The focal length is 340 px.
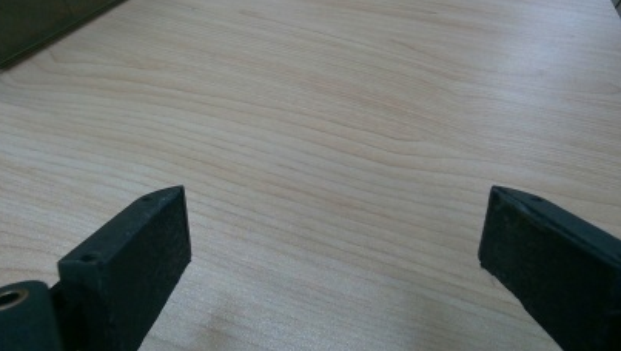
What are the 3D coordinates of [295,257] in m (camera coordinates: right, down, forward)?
(-0.006, 0.031, 0.124)

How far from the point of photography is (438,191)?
0.479 ft

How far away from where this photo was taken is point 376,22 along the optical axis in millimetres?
248

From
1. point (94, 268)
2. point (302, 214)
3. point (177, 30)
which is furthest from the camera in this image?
point (177, 30)

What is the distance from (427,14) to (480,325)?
232mm

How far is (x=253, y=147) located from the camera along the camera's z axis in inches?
6.32

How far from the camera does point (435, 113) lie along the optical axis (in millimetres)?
181

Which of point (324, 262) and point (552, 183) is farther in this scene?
point (552, 183)

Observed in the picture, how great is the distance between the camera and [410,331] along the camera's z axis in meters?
0.108

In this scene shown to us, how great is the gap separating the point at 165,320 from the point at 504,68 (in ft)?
0.756

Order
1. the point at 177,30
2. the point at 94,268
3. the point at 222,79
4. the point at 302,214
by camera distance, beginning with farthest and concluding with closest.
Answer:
the point at 177,30 → the point at 222,79 → the point at 302,214 → the point at 94,268

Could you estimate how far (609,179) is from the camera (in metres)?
0.154

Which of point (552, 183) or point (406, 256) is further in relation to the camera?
point (552, 183)

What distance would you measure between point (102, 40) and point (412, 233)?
23.0cm

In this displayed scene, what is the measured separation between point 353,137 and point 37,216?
0.140 metres

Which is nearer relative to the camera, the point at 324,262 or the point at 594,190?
the point at 324,262

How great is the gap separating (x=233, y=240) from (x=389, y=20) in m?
0.207

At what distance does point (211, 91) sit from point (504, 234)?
6.29 inches

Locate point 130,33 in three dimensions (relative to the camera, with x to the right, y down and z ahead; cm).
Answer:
(-12.4, -9.8, 22.8)

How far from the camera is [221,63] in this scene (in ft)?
0.677

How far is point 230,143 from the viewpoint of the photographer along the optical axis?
162 millimetres

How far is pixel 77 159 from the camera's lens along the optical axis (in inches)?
6.00

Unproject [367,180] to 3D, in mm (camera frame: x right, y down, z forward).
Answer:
(25, 2, 149)
